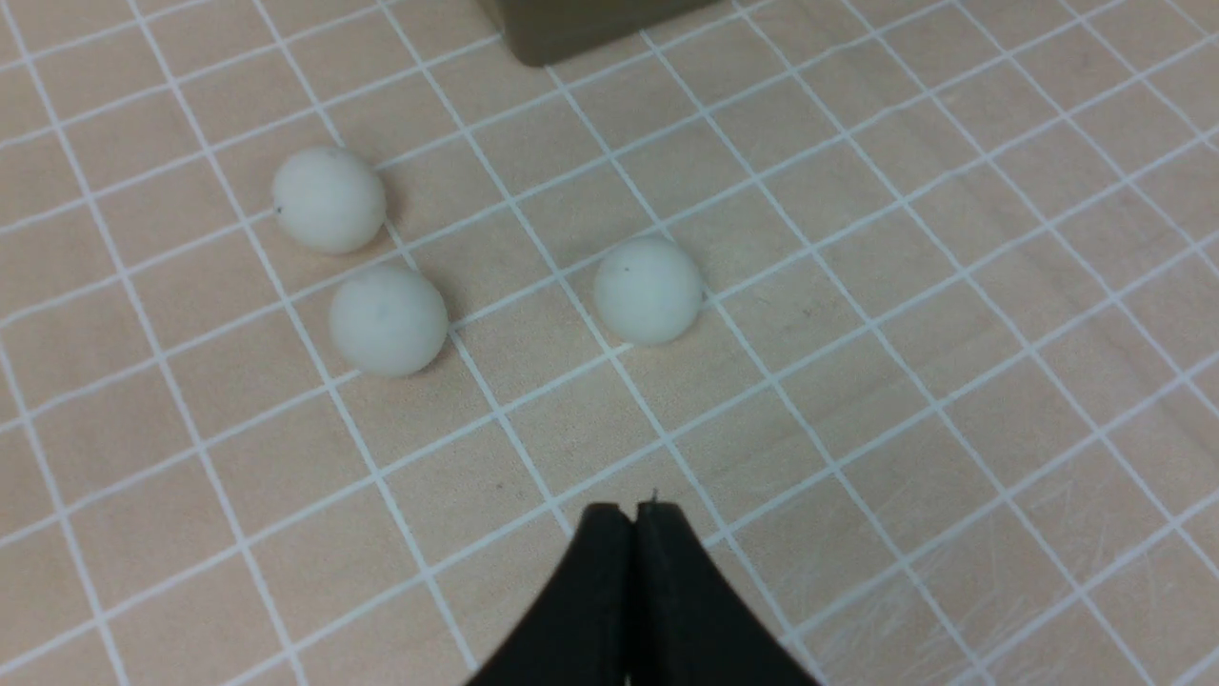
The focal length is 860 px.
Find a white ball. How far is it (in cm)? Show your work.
Pixel: (328, 189)
Opposite edges: (329, 148), (329, 253)
Size in the image = 253 − 148 = 105 px
Real size ≈ 3.8 cm
Distance = focal length × real size / size in the image = 860 × 3.8 / 105 = 31.1 cm
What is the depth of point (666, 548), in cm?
10.0
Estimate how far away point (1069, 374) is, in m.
0.332
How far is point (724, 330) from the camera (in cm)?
33.1
